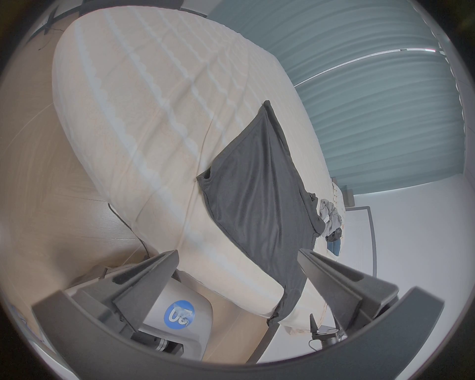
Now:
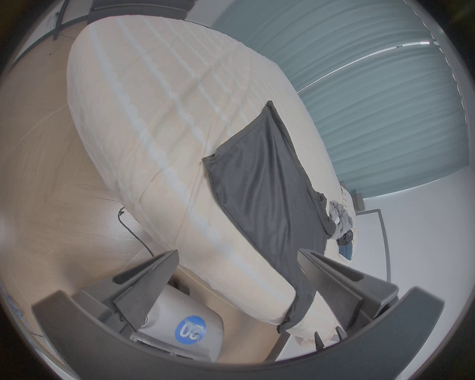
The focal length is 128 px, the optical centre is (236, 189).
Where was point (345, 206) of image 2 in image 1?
[335, 203]
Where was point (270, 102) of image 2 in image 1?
[267, 101]
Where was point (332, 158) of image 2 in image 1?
[326, 154]
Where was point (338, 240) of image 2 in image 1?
[326, 237]
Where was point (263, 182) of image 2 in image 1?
[257, 191]
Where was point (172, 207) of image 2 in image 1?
[169, 226]
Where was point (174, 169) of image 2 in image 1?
[168, 189]
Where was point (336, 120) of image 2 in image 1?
[332, 116]
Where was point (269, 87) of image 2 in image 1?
[266, 83]
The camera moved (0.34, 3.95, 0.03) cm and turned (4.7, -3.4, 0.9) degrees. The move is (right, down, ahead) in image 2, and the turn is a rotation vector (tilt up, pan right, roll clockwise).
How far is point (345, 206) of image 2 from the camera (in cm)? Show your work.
Match in image 1: (335, 203)
Lens distortion: too large to triangulate
Depth: about 105.3 cm
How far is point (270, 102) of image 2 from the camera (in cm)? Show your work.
Match in image 1: (267, 101)
Lens distortion: too large to triangulate
Depth: about 36.3 cm
